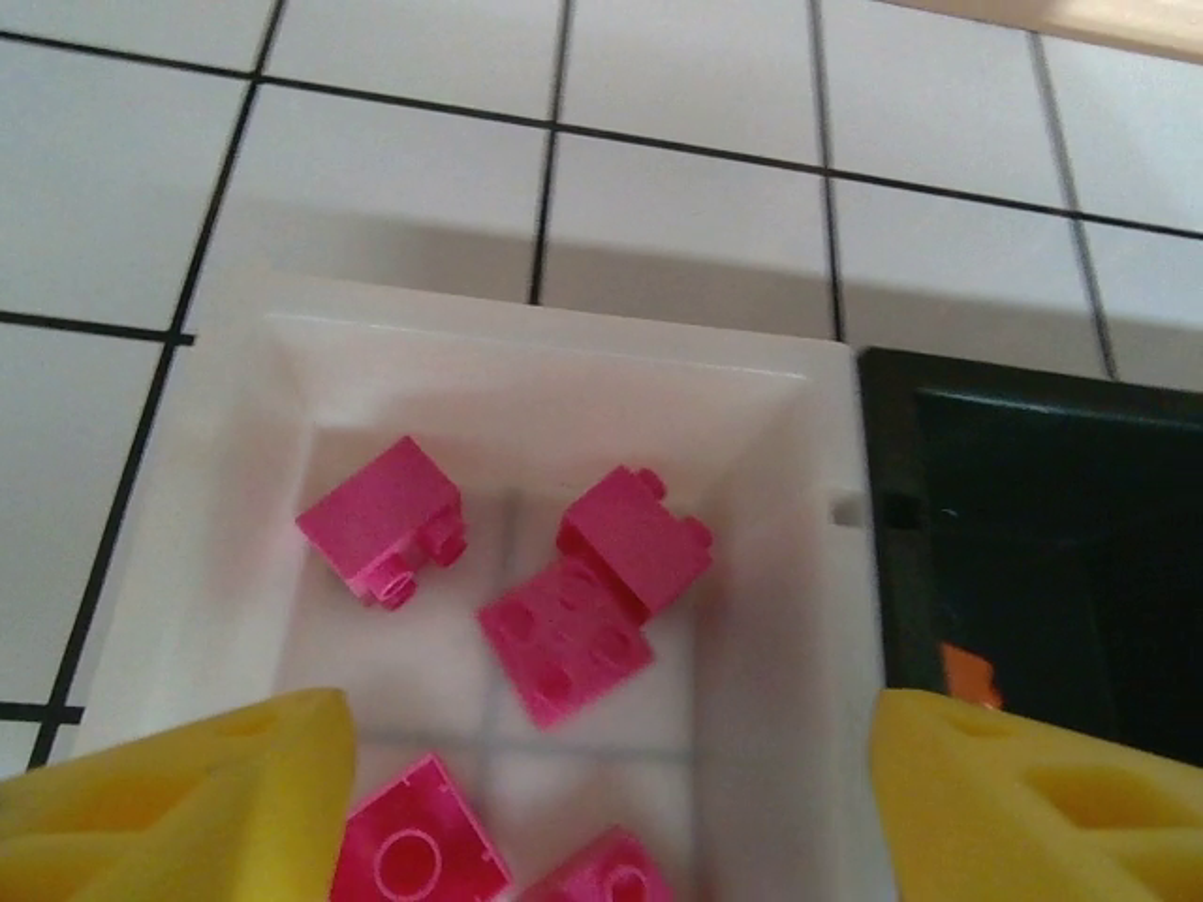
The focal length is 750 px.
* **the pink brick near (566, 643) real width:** 0.03 m
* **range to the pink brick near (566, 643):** 0.17 m
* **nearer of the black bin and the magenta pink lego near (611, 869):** the magenta pink lego
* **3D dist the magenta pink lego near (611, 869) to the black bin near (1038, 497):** 0.14 m
